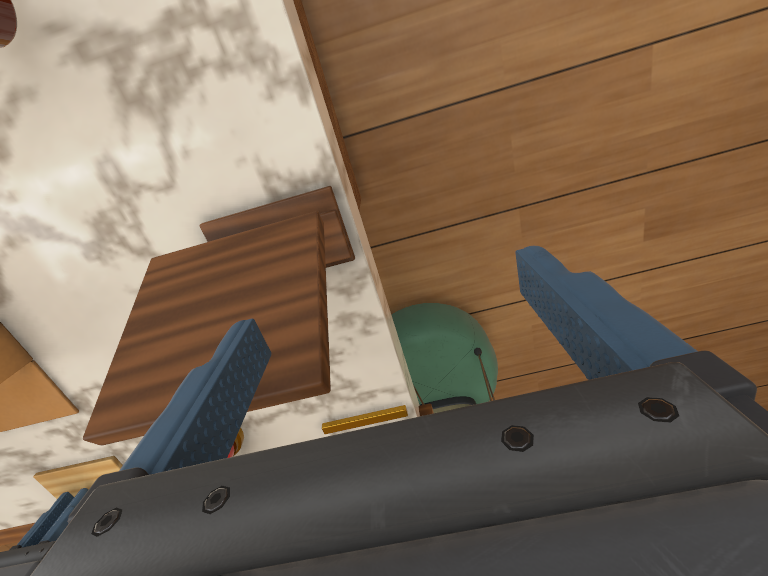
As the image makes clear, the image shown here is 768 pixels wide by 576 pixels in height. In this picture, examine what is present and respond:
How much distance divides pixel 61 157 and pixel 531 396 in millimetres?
456

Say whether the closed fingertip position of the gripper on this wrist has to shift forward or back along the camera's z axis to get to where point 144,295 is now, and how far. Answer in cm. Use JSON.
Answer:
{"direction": "forward", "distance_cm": 10.5}

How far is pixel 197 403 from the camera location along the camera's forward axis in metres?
0.11

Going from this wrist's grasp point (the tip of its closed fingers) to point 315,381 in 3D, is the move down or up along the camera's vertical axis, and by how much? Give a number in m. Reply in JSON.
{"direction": "down", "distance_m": 0.040}

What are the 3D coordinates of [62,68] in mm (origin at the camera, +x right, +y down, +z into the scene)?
(-276, -189, 310)

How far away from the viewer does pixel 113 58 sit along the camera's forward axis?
30.7 centimetres

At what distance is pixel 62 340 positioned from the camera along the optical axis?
0.43 m

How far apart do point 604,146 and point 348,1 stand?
924 millimetres

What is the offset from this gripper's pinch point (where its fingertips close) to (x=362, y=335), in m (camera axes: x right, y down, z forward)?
(-0.027, 0.051, 0.286)

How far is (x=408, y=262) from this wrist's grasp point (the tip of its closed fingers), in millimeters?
1236

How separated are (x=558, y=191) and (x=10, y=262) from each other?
4.541ft

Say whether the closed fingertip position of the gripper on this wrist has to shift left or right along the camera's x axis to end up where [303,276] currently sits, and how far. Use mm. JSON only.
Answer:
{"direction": "left", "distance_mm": 52}

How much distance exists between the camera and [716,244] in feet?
4.51

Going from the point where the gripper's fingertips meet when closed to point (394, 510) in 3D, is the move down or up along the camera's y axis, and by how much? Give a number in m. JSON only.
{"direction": "down", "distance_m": 0.024}

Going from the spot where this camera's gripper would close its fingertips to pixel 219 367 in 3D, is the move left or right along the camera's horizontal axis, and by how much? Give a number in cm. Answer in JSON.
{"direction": "left", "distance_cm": 5.8}

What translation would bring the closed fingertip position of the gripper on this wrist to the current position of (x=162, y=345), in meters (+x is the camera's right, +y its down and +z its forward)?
(-0.139, 0.029, 0.072)

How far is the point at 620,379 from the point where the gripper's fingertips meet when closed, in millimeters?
101

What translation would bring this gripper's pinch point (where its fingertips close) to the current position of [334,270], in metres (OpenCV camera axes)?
(-0.056, -0.027, 0.247)

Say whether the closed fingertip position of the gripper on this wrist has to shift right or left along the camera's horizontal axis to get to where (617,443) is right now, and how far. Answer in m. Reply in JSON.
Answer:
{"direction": "right", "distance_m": 0.032}

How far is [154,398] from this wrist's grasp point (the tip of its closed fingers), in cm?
14.8
